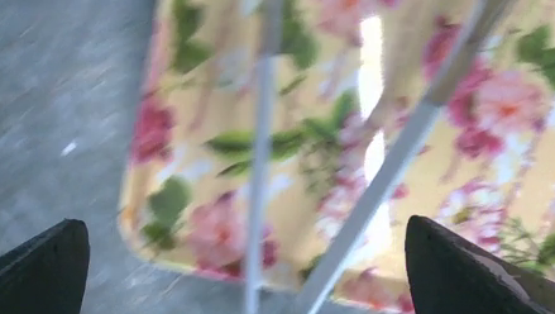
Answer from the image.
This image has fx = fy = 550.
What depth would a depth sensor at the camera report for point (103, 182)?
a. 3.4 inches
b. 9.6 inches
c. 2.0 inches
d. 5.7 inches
b.
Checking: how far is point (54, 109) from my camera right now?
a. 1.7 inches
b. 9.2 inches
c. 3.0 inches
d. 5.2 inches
b.
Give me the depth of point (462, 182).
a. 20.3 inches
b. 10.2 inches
b.
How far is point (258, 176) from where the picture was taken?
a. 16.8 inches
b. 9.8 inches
b.
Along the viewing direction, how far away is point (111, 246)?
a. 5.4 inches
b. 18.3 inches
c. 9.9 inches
c.
